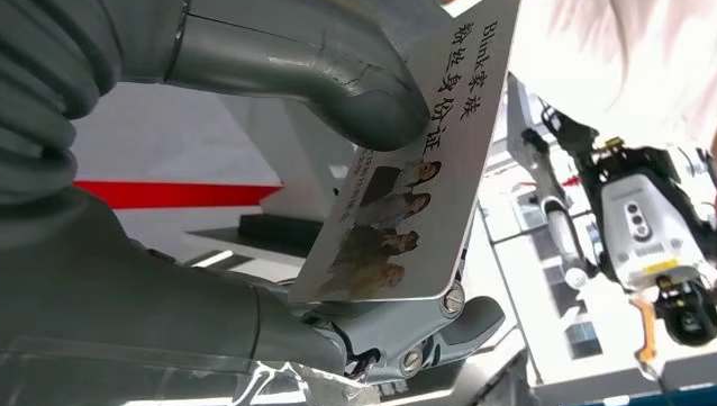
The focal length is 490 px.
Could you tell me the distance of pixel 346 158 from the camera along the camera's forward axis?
42.63 inches

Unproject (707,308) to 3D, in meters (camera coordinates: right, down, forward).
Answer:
(1.231, 0.374, 1.596)

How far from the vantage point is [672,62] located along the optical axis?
1.908ft

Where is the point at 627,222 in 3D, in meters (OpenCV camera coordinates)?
(0.928, 0.066, 1.586)

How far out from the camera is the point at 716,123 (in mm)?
599

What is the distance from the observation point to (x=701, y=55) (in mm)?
579

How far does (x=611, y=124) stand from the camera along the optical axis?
635mm

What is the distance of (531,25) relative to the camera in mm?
540

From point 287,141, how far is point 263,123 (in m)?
0.073

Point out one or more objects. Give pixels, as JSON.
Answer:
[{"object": "ID card", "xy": [424, 158]}]

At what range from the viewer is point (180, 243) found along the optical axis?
959 mm

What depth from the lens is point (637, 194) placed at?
5.172ft

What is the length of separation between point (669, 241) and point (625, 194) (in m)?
0.217

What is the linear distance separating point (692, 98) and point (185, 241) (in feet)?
2.874
